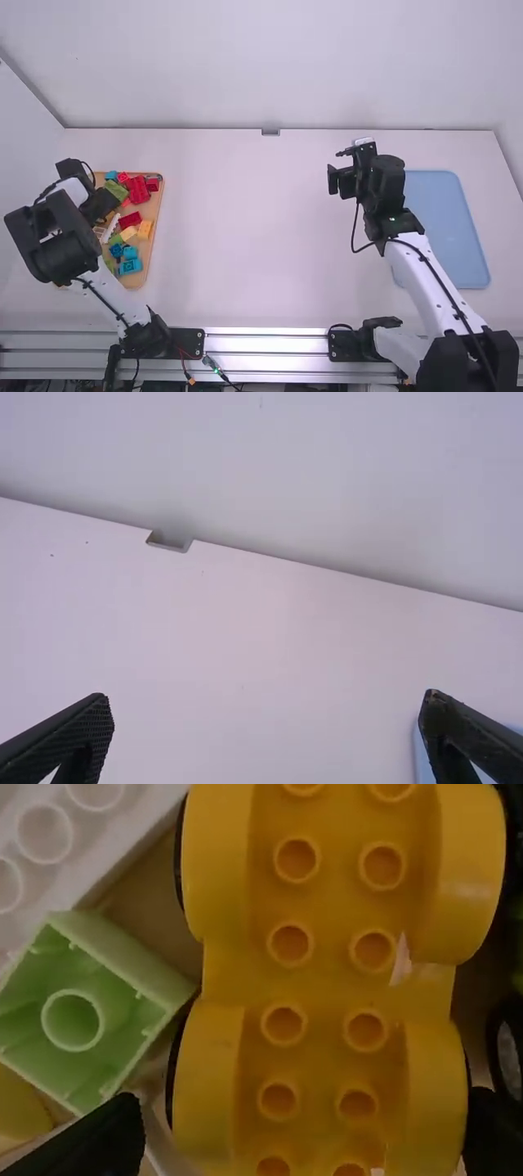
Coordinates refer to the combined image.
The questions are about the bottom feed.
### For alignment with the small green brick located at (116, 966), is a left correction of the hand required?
yes

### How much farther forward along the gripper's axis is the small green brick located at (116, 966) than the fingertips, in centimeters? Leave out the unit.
1.0

